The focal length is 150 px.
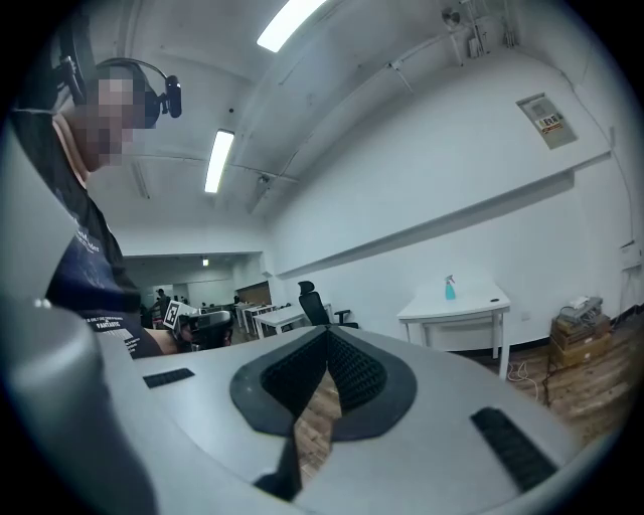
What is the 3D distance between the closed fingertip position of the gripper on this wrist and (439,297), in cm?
153.5

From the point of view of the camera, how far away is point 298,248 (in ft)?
8.964

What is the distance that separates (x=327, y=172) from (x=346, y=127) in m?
0.715

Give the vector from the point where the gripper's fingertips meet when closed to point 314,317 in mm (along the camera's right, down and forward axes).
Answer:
(-155, 772, 1760)

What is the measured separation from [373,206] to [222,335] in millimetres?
1729

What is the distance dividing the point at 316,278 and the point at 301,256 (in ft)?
1.518

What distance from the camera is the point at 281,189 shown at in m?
2.900

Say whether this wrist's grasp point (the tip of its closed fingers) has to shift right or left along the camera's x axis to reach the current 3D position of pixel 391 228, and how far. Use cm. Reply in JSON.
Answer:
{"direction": "right", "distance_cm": 68.6}

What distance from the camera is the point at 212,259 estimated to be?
5.072m

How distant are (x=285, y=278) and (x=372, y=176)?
110.07 inches

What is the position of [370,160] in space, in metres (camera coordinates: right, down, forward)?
(0.528, -1.124, 1.632)

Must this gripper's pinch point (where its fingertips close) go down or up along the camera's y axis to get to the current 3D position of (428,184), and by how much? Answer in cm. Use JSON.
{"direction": "up", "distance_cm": 70.6}

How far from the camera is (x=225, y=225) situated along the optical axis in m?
3.081

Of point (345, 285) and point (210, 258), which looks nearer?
point (345, 285)

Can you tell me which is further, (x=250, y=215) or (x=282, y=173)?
(x=250, y=215)

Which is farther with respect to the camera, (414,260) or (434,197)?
(414,260)

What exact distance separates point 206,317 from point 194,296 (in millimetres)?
6379

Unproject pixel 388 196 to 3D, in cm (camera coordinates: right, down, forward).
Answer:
(66.3, -61.0, 151.0)

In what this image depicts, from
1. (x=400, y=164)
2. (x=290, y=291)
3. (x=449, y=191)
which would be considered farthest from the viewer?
(x=290, y=291)

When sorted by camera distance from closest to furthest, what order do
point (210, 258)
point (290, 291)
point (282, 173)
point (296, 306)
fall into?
point (282, 173) < point (296, 306) < point (290, 291) < point (210, 258)

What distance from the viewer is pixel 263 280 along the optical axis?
4.266 metres

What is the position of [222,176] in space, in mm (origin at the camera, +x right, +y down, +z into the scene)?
(-1795, -1328, 2155)

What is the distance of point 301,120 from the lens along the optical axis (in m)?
1.704

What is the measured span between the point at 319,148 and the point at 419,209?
5.727 feet

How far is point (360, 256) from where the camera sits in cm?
199.7

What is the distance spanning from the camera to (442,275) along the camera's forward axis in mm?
1292

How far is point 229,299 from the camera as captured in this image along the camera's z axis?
5.180 m
